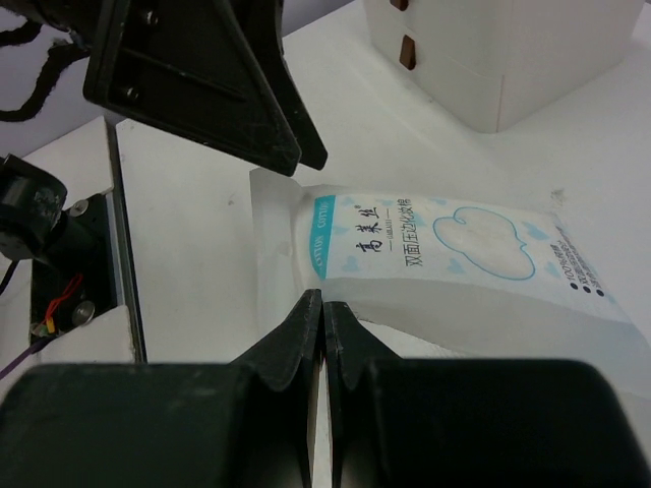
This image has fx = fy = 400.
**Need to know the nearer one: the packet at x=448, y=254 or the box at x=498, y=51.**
The packet is closest.

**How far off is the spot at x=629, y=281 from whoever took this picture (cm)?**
About 32.4 cm from the camera.

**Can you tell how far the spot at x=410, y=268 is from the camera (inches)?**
That's 6.0 in.

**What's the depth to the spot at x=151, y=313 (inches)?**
That's 17.2 in.

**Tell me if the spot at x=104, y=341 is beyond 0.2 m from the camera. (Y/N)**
Y

